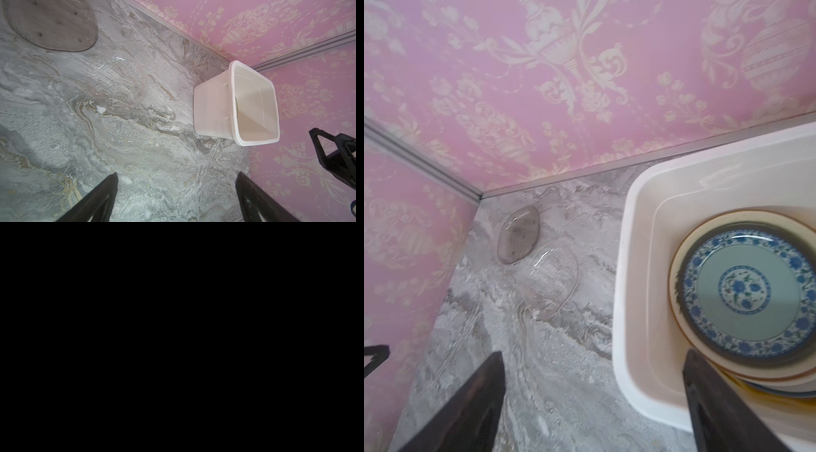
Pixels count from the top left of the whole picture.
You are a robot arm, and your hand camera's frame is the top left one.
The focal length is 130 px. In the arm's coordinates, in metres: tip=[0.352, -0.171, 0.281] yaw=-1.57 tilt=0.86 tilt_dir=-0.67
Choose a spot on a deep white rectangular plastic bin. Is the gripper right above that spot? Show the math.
Deep white rectangular plastic bin: pixel (212, 109)
Going straight down, the gripper lands at: (110, 146)
Error right in the image ≈ 0.270 m
Error up in the image ≈ 0.099 m
Image right, in the arm's axes = (cos(yaw), sin(yaw)) = (cos(-1.57), sin(-1.57)) = (0.001, -1.000)
Image up, in the arm's axes = (-sin(yaw), cos(yaw)) = (1.000, 0.001)
Move = error right × image right + error up × image up = 0.270 × (0.001, -1.000) + 0.099 × (1.000, 0.001) = (0.099, -0.270) m
Goal = tip + move = (0.352, -0.171) + (0.099, -0.270) = (0.451, -0.441) m
Distance to move = √(0.099² + (-0.270)²) = 0.288 m
Lined up (within 0.02 m)? 0.288 ≥ 0.02, so no
